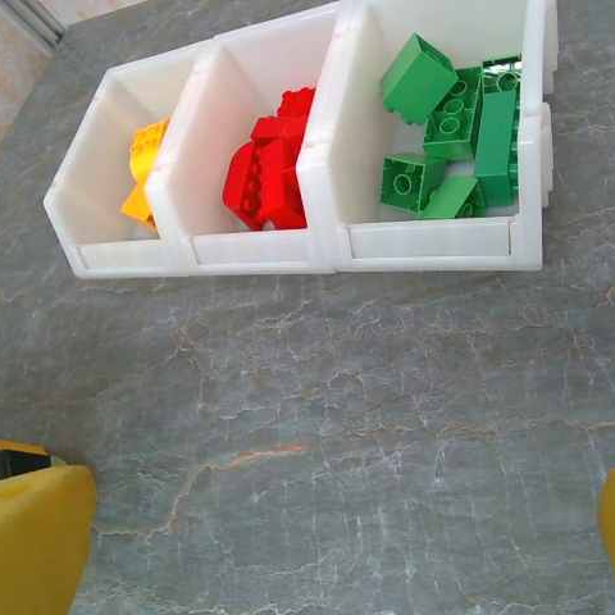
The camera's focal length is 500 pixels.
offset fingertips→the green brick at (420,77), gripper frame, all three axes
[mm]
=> right 45mm, up 63mm, forward 272mm
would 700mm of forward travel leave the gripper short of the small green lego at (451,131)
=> no
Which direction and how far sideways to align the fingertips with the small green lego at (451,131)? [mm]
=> right 67mm
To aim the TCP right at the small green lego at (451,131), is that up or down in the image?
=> up
